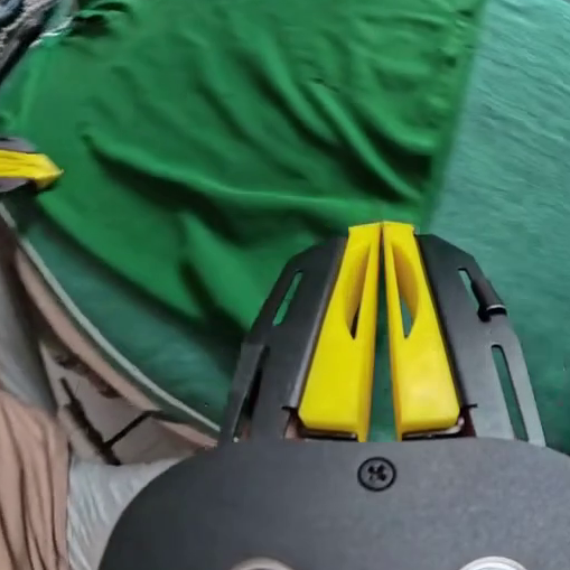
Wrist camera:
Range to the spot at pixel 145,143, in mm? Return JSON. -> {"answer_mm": 328}
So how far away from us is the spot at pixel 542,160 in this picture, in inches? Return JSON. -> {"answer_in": 7.8}
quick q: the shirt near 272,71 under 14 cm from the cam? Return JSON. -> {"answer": false}
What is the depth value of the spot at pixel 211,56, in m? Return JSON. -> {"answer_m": 0.321}
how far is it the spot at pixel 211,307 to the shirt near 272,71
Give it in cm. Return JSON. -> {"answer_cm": 24.2}
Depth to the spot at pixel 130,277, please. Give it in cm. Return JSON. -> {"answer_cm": 29.8}
